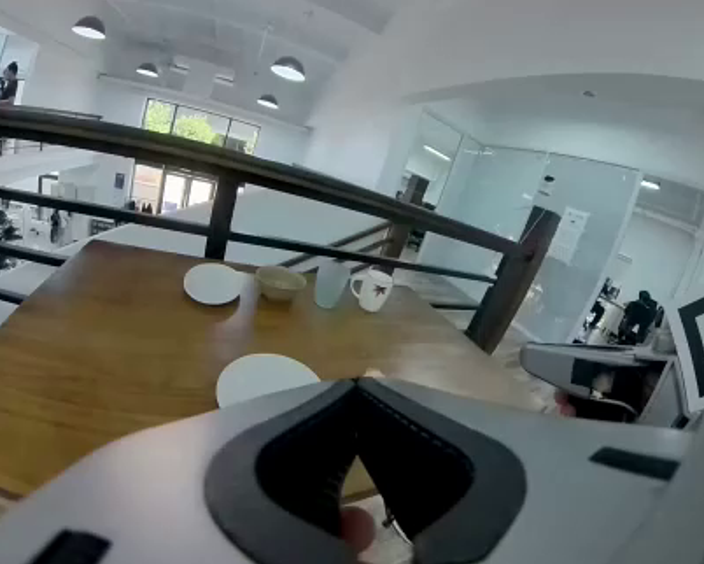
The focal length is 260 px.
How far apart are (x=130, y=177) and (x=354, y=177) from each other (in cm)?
368.6

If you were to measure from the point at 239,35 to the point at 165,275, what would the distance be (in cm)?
460.7

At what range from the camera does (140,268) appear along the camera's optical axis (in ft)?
1.605

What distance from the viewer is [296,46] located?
10.404 feet

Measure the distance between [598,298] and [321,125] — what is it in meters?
5.165

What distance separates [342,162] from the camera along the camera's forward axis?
391.6 cm

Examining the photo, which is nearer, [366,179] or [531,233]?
[531,233]

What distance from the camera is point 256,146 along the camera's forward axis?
14.909 ft

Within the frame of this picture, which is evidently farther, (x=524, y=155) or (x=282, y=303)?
(x=524, y=155)

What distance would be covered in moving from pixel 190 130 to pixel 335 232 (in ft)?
12.698

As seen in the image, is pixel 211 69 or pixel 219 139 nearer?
pixel 211 69

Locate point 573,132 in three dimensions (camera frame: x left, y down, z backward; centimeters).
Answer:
(-283.1, -184.3, -245.7)

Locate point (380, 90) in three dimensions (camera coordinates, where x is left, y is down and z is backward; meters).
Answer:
(-0.379, -2.484, -2.918)

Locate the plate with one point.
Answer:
[265,379]

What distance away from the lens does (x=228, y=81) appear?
3622mm

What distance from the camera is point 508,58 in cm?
140.1

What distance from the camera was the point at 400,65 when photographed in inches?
100.48

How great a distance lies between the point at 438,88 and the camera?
2.083 m
